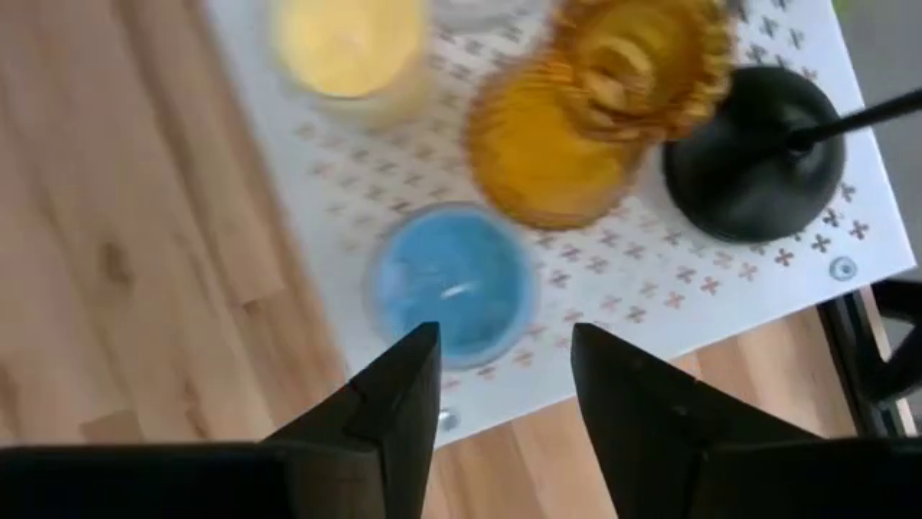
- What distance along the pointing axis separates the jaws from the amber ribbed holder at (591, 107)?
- About 1.3 cm
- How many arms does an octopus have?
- An octopus has eight arms.
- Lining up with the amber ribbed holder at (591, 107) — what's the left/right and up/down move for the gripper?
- 1.6 cm right, 5.2 cm up
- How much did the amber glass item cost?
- Can't tell from the photo.
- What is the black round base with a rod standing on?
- It is standing on a white surface with a pattern of small cross-shaped holes.
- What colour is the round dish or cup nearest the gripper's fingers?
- It is blue.
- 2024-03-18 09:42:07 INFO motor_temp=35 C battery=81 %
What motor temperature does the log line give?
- The log line gives a motor temperature of 35 C.
